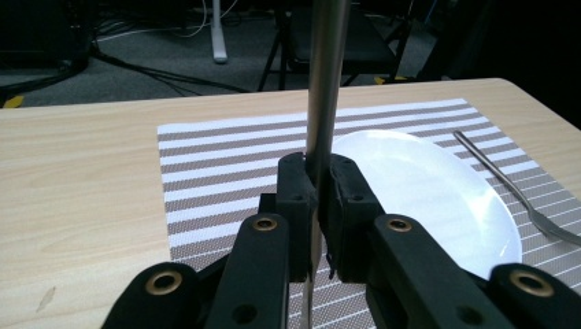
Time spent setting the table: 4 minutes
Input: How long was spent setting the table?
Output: Setting the table took 4 minutes.
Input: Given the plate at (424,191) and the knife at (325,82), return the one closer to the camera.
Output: the knife
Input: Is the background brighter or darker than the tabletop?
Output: Darker than the tabletop
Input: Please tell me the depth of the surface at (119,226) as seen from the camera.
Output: about 24.5 centimeters
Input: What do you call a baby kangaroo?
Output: A joey
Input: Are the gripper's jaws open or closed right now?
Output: Closed on a metal object
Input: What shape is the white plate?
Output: The white plate is round.
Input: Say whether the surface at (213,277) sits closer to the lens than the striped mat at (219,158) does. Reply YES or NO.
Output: YES
